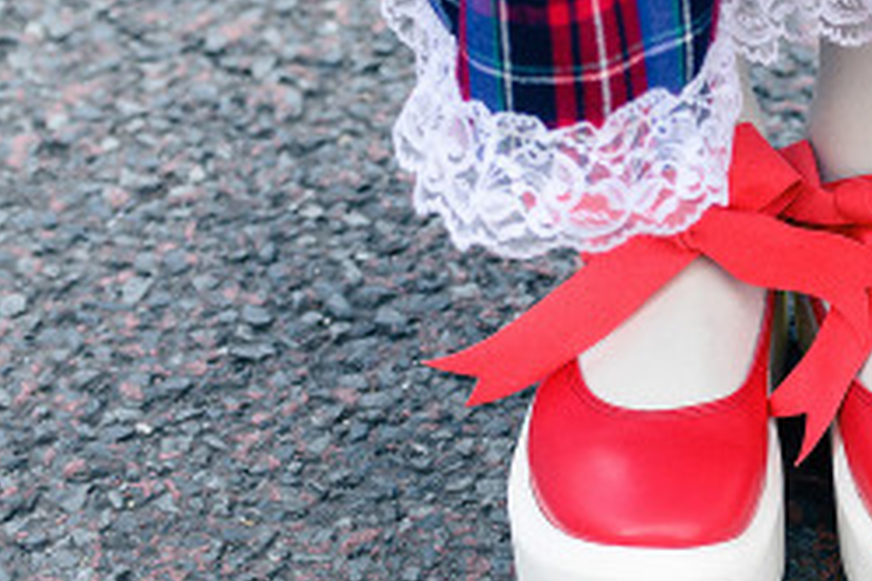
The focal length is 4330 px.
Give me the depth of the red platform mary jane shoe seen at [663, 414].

I'd estimate 5 feet.

